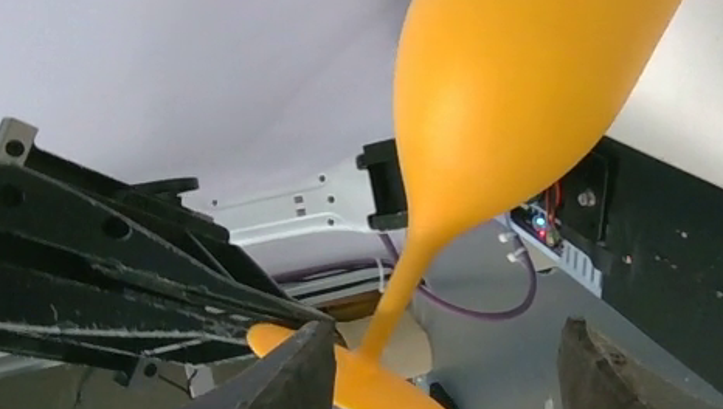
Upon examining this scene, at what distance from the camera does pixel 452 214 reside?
21.0cm

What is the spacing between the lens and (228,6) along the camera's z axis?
74.6cm

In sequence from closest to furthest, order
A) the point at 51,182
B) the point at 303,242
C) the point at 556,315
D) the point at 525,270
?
the point at 51,182, the point at 556,315, the point at 525,270, the point at 303,242

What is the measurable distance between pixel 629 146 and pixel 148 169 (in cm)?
57.0

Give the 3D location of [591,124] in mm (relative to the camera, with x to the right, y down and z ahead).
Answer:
(73, -25, 206)

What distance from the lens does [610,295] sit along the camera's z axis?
1.614 feet

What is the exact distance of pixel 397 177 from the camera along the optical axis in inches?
21.15

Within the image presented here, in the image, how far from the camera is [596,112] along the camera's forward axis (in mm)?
203

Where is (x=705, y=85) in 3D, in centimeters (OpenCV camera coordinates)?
(20.1, -7.0, 37.3)

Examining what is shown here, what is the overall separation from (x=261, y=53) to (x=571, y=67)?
2.067ft

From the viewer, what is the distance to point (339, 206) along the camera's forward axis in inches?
22.04

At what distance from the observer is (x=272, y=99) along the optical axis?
0.82 metres

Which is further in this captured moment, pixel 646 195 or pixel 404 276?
pixel 646 195

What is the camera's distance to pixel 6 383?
0.89 metres

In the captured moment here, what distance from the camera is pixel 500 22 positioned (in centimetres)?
19.1

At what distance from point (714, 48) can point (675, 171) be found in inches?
3.19

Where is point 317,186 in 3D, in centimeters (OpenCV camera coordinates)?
(-3.5, -1.4, 57.7)

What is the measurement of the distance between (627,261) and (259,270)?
0.30 meters

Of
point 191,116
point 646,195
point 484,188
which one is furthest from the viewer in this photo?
point 191,116

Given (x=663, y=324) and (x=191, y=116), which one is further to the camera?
(x=191, y=116)

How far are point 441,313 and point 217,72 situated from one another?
15.44 inches

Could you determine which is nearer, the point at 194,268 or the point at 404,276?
the point at 404,276

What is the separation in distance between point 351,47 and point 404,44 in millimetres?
613
